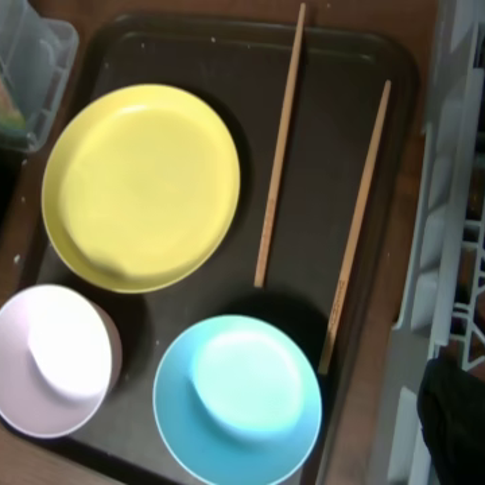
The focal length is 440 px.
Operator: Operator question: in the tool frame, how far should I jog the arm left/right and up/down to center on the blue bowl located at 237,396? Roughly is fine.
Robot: right by 0.03 m; down by 0.19 m
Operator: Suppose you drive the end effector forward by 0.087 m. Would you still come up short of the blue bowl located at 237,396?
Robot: yep
